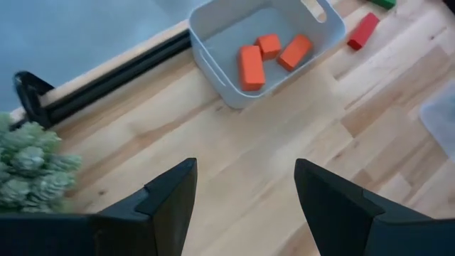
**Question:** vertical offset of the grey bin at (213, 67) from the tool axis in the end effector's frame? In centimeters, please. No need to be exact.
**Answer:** 3 centimeters up

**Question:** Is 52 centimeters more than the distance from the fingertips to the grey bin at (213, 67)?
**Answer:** yes

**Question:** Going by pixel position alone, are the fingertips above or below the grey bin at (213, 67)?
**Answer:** below

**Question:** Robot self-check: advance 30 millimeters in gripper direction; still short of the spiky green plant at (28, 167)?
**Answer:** yes

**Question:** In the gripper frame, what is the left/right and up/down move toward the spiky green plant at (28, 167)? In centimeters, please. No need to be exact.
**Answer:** 19 centimeters to the left, 5 centimeters down

